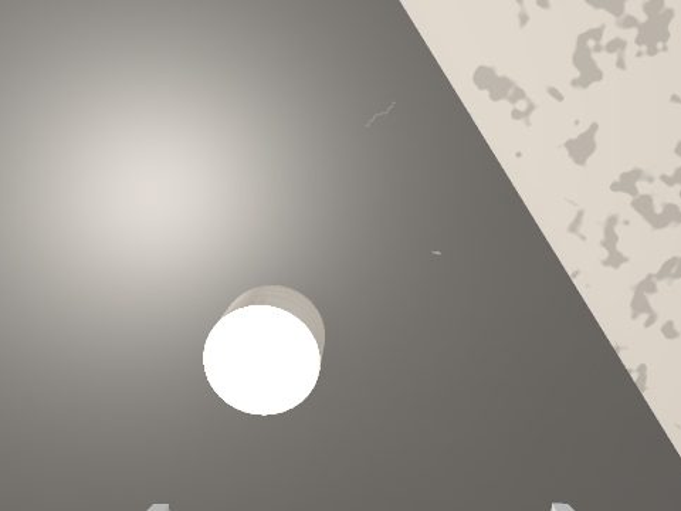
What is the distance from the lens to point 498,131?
0.155 m

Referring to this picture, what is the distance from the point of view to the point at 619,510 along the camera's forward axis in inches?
6.99

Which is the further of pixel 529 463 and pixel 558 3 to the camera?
pixel 529 463

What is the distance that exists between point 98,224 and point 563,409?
0.147m

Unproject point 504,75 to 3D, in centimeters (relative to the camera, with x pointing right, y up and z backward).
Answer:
(4.4, 4.8, -15.2)

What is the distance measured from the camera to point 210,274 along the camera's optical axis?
0.166 m

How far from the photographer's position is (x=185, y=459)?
0.587ft

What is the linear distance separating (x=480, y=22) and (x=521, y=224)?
2.19 inches

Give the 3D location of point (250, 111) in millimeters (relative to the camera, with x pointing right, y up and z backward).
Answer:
(-24, 39, -156)

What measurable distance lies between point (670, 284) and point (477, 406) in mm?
66

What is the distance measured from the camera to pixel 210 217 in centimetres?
16.3

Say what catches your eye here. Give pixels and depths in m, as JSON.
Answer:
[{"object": "cylinder", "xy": [266, 351], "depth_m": 0.148}]

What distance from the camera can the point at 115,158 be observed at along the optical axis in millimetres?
160

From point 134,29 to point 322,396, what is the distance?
0.115 metres

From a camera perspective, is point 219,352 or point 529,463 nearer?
point 219,352

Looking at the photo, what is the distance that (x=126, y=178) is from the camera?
16.1 centimetres

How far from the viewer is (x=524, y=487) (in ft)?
0.581
